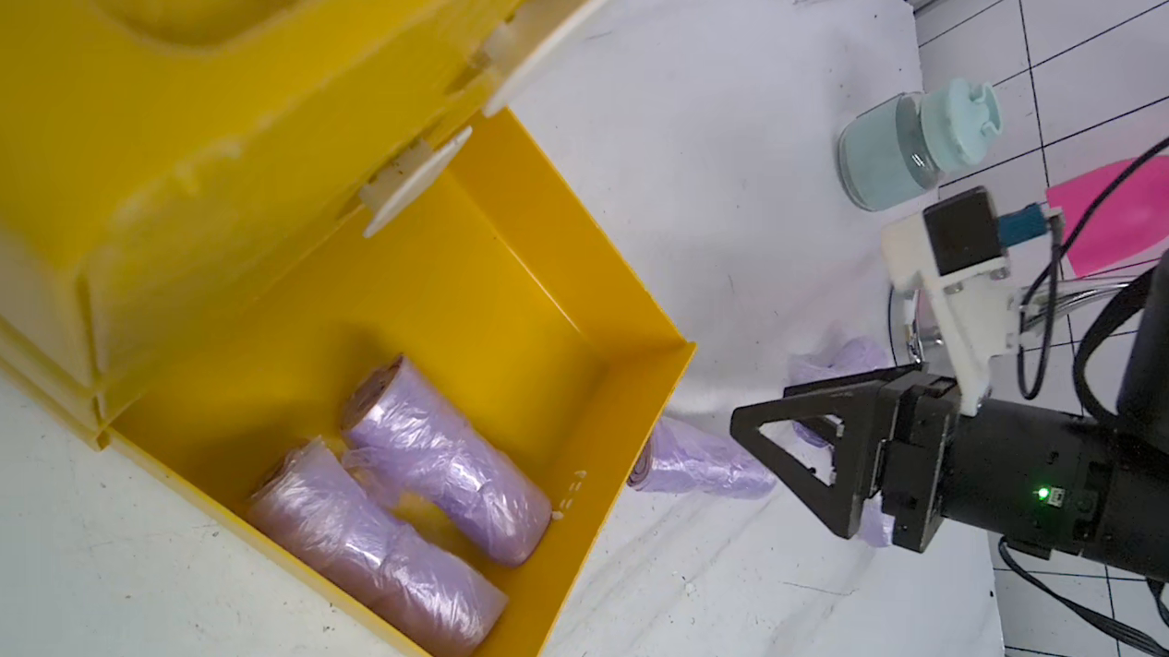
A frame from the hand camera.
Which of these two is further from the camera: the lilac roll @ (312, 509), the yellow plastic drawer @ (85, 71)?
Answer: the lilac roll
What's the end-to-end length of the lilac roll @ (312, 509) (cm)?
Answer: 10.3 centimetres
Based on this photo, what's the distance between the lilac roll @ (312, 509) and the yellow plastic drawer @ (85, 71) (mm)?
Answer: 196 millimetres
